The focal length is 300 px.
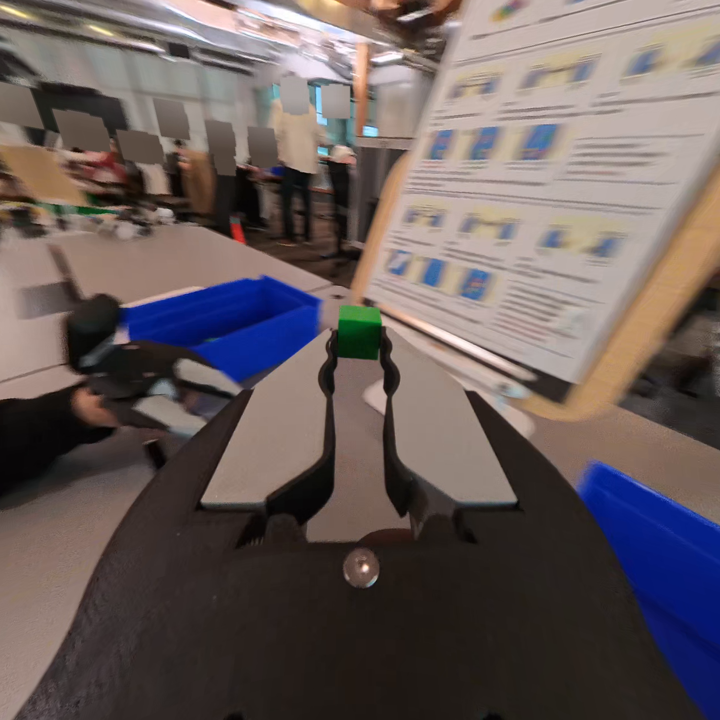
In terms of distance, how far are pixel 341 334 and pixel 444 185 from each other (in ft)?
1.030

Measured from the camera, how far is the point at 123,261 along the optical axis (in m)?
1.055

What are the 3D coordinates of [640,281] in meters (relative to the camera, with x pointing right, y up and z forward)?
(0.227, 0.064, 0.245)

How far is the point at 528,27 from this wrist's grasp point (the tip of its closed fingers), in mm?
396

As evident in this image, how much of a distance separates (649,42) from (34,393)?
857 millimetres

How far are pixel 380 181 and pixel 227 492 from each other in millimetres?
964

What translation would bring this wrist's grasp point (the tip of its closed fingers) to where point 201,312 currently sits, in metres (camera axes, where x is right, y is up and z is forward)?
(-0.326, 0.084, 0.469)

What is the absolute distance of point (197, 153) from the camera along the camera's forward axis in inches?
146.69

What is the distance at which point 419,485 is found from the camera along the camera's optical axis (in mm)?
68

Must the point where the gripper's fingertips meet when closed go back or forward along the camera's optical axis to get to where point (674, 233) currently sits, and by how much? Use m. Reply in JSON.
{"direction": "forward", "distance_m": 0.079}

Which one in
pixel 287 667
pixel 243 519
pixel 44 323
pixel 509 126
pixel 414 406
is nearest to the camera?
pixel 287 667

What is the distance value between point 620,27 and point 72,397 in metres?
0.651

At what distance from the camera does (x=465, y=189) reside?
343 mm

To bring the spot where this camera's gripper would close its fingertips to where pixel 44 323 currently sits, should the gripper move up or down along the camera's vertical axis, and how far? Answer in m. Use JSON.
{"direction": "up", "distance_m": 0.068}

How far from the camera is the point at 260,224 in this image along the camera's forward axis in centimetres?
477.2

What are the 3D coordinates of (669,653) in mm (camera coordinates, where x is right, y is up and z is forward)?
(257, -244, 251)

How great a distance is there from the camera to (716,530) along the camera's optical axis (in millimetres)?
239

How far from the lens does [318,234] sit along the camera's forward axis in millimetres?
4695

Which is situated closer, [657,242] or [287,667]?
[287,667]

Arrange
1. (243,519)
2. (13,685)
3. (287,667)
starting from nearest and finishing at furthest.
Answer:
(287,667) < (243,519) < (13,685)

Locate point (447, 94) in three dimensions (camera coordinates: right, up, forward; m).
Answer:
(0.104, 0.318, 0.362)

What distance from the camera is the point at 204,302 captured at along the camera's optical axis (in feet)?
2.037

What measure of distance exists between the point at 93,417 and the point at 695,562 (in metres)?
0.602

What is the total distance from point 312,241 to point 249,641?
4.733m

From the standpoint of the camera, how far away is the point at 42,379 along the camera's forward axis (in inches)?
20.40

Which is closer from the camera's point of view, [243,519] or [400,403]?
[243,519]

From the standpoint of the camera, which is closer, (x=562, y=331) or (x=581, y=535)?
(x=581, y=535)
